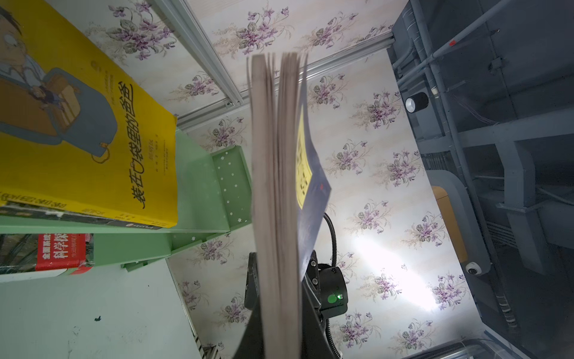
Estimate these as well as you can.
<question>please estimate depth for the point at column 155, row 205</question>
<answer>20.5 centimeters, roughly.</answer>
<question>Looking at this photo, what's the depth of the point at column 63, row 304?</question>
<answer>Estimated at 35.6 centimeters.</answer>
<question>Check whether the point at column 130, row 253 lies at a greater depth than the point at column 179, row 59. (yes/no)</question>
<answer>no</answer>
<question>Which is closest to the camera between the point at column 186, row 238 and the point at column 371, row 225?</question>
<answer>The point at column 186, row 238 is closest.</answer>
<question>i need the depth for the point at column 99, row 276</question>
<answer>Around 43.0 centimeters.</answer>
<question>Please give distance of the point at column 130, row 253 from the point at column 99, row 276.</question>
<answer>Around 14.1 centimeters.</answer>
